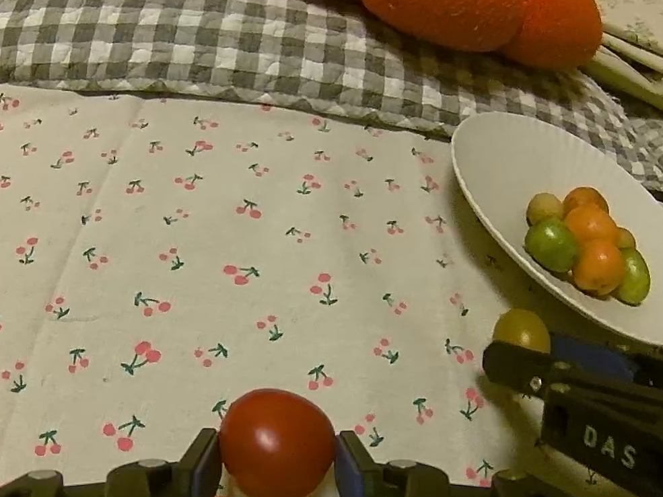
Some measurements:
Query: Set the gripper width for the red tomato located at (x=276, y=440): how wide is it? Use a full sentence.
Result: To grasp the red tomato located at (x=276, y=440), the gripper must open about 35 mm.
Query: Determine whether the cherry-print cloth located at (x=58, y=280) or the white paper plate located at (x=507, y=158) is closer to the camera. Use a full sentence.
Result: Depth-wise, of the cherry-print cloth located at (x=58, y=280) and the white paper plate located at (x=507, y=158), the nearer is the cherry-print cloth.
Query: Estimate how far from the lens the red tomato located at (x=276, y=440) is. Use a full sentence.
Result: In this image, the depth of the red tomato located at (x=276, y=440) is roughly 141 mm.
